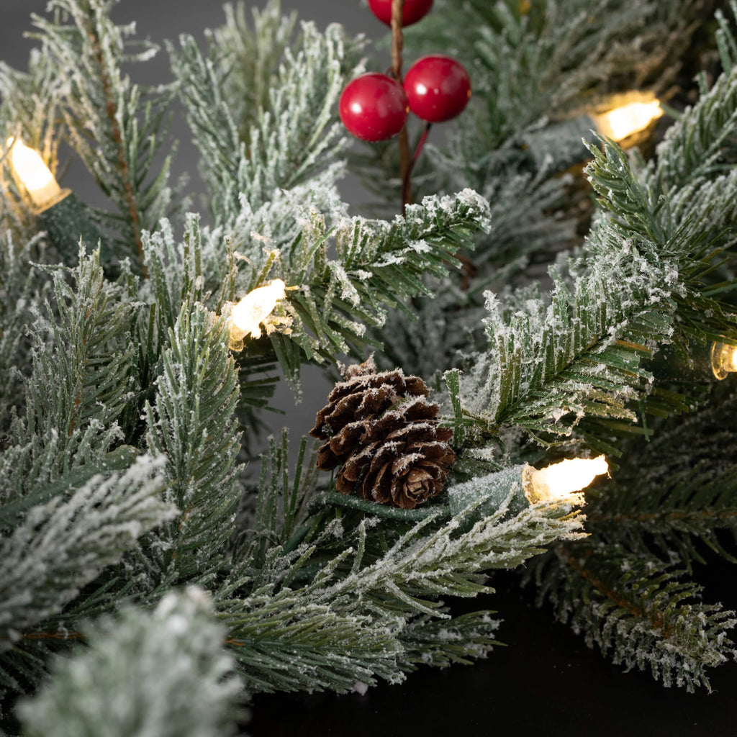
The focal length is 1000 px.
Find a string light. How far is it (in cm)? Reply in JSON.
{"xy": [579, 128], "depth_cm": 24.2}
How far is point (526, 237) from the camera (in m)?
0.26
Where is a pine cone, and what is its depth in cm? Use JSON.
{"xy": [383, 437], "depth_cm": 18.0}
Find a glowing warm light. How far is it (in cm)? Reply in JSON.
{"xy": [561, 478], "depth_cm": 17.3}
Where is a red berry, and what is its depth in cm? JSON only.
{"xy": [373, 106], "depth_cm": 21.2}
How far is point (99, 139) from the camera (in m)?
0.21
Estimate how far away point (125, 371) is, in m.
0.18
